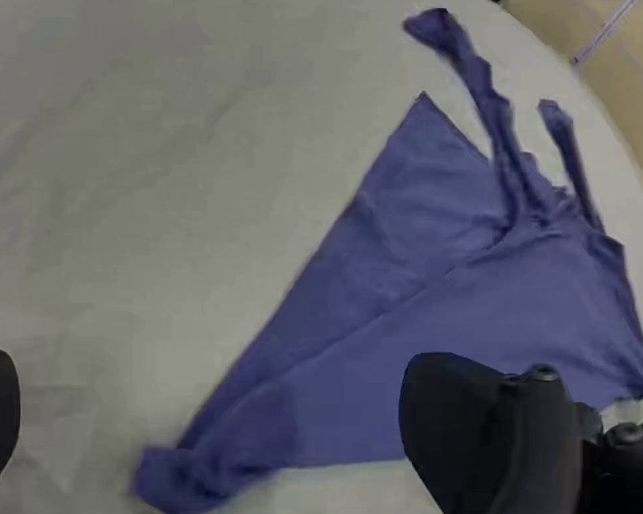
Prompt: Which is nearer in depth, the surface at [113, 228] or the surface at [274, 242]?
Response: The surface at [113, 228], it seems.

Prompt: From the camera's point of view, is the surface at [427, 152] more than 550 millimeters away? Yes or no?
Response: no

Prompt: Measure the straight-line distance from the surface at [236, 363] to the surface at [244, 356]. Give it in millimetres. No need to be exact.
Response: It comes to 6 millimeters.

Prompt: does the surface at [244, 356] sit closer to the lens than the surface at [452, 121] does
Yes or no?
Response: yes

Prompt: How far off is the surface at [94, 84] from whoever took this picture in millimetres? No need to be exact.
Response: Somewhere near 200 millimeters.

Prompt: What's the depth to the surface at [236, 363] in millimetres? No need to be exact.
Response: Roughly 191 millimeters.

